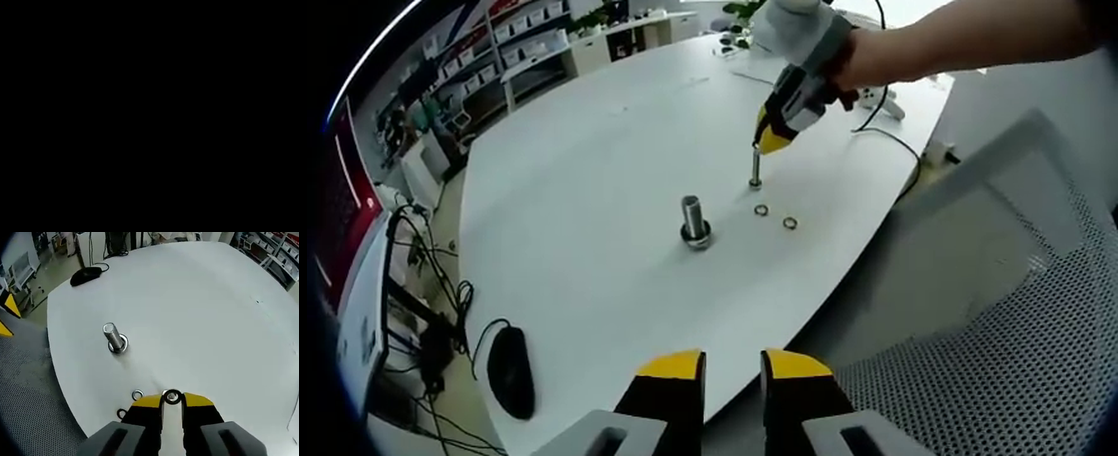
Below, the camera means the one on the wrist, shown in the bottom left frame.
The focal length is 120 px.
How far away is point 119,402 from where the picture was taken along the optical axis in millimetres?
180

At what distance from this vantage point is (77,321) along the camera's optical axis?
0.823 ft

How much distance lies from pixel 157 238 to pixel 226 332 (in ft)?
7.796

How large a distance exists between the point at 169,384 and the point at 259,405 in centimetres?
20.7

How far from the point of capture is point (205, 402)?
0.078 meters

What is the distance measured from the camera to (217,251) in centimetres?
45.1

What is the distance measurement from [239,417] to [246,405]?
0.030 metres

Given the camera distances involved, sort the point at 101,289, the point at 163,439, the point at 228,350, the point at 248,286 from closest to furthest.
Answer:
1. the point at 163,439
2. the point at 228,350
3. the point at 101,289
4. the point at 248,286

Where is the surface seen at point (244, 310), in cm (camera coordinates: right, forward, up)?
(26.5, 26.1, 9.7)

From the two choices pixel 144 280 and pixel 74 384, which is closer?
pixel 74 384

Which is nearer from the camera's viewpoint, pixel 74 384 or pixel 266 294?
pixel 74 384

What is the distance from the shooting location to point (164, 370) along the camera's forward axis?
20.1 centimetres

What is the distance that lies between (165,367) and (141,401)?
0.117m

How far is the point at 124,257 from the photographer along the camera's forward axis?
0.374 m

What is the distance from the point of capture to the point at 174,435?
0.506ft

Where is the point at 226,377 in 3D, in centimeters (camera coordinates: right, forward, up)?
(13.9, 18.9, -6.5)

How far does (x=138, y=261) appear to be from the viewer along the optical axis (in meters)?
0.355

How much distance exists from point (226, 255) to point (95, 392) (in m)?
0.781

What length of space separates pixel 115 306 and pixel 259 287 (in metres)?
0.576

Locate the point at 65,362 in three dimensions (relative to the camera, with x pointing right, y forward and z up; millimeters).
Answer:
(-175, 209, -39)

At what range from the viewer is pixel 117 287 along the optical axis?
0.294m

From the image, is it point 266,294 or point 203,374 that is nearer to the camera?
point 203,374

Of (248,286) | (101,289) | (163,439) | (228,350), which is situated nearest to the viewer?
(163,439)
